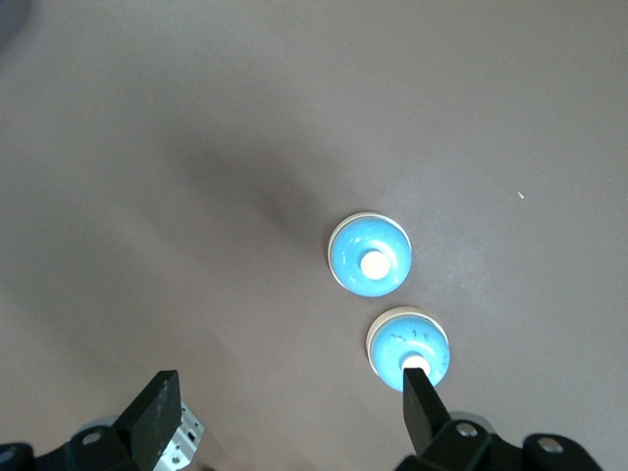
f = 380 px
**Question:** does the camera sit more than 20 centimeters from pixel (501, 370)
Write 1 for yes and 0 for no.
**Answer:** 1

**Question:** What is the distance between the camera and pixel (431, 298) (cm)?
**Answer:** 30.3

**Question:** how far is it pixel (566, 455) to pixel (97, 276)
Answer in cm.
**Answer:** 32.8

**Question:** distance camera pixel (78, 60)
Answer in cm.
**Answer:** 28.8

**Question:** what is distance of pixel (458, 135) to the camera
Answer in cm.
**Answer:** 28.4

